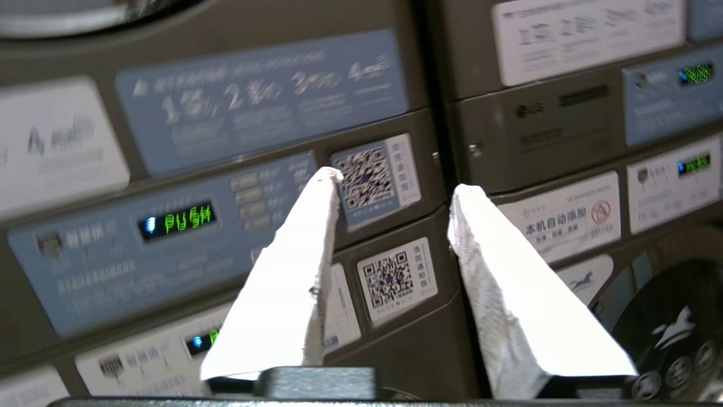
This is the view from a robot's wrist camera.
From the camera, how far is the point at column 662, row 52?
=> Close to 20.0 inches.
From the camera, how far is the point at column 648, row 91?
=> Close to 20.0 inches.
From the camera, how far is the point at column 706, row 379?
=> Close to 25.5 inches.
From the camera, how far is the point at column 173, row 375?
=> Close to 14.7 inches.
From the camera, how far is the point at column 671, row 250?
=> Close to 22.6 inches.
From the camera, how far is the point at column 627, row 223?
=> Close to 21.0 inches.
